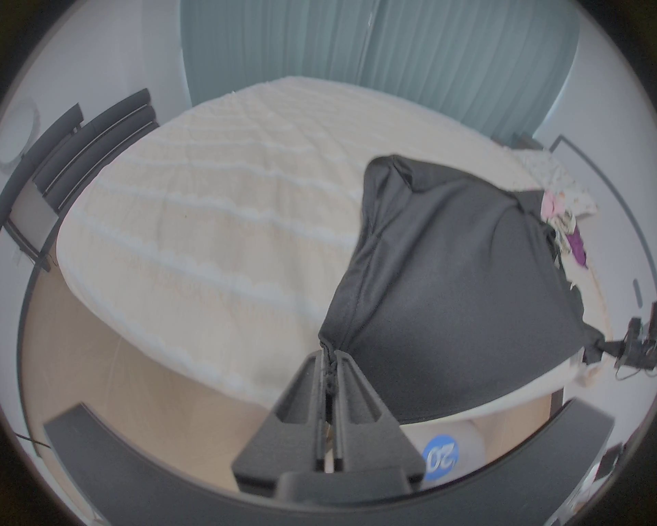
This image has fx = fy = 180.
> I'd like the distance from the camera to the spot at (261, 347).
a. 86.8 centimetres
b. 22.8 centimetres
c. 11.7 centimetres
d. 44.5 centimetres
c. 11.7 centimetres
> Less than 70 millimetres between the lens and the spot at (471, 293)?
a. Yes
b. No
b. No
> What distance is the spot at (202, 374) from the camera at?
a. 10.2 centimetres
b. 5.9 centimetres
a. 10.2 centimetres
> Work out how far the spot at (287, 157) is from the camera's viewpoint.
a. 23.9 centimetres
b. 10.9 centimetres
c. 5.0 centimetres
a. 23.9 centimetres
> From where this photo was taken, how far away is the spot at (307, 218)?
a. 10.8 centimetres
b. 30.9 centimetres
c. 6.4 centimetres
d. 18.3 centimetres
d. 18.3 centimetres
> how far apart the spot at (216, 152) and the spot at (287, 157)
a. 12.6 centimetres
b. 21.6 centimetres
a. 12.6 centimetres
